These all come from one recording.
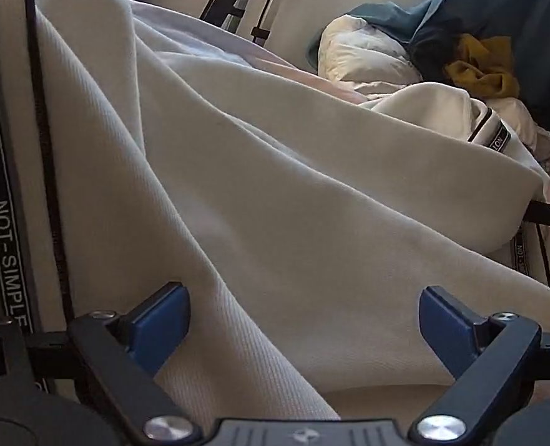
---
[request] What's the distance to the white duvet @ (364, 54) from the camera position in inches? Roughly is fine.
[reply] approx. 44 inches
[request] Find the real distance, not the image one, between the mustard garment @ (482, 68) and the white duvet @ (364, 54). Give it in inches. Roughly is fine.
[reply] approx. 14 inches
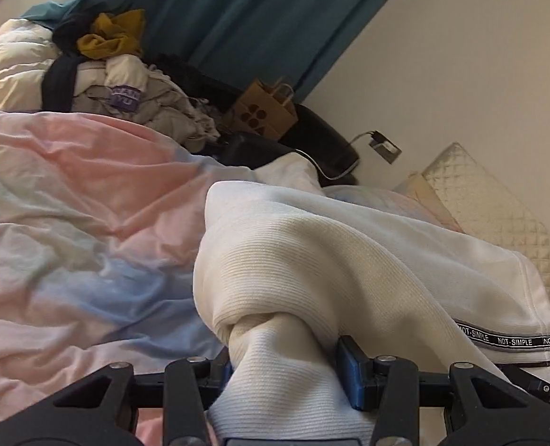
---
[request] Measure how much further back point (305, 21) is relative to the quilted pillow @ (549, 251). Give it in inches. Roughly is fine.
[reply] approx. 29 inches
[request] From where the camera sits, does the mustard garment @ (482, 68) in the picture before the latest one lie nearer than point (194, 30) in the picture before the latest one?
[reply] no
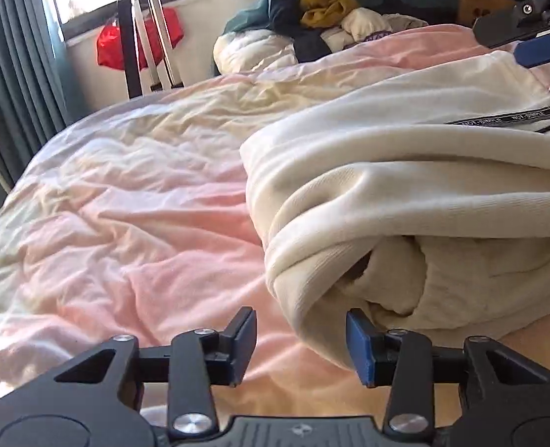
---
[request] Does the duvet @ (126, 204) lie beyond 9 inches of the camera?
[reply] yes
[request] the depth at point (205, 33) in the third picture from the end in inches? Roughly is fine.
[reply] approx. 21 inches
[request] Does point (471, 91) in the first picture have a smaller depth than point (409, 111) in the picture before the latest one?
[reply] yes
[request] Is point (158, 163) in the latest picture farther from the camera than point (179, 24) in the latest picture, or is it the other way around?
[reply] point (179, 24) in the latest picture
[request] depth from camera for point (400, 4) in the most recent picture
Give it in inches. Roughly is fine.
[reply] approx. 51 inches
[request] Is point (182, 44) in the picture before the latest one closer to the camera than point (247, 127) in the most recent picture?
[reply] no
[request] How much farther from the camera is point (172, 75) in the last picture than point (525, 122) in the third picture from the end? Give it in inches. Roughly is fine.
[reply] 10 inches
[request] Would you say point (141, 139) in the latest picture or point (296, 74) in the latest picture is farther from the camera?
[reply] point (296, 74) in the latest picture
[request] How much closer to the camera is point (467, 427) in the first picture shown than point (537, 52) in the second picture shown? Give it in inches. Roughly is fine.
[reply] 42 inches
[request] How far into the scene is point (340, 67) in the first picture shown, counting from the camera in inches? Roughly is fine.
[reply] approx. 43 inches
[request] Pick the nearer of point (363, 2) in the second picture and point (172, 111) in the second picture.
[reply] point (172, 111) in the second picture
